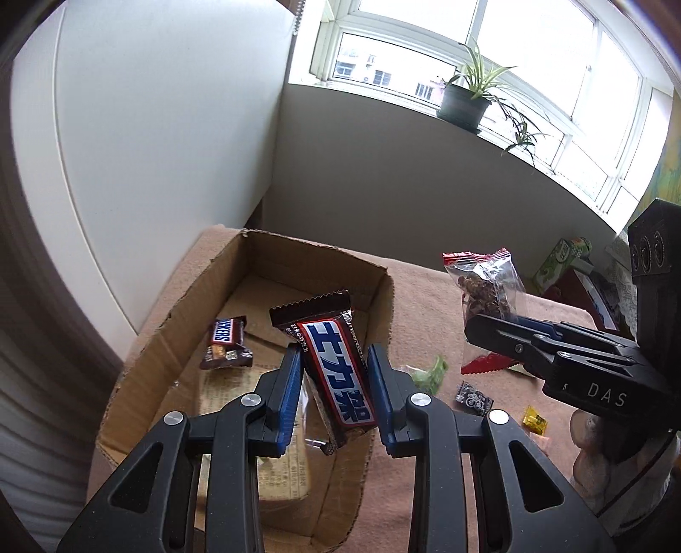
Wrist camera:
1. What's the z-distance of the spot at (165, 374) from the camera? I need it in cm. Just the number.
17.4
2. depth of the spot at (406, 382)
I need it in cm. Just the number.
8.8
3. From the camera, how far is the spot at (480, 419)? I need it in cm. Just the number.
6.6
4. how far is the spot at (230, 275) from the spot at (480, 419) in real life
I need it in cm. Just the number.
25.3
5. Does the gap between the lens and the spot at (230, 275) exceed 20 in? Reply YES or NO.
NO
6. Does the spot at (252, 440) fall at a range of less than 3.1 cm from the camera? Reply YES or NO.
NO
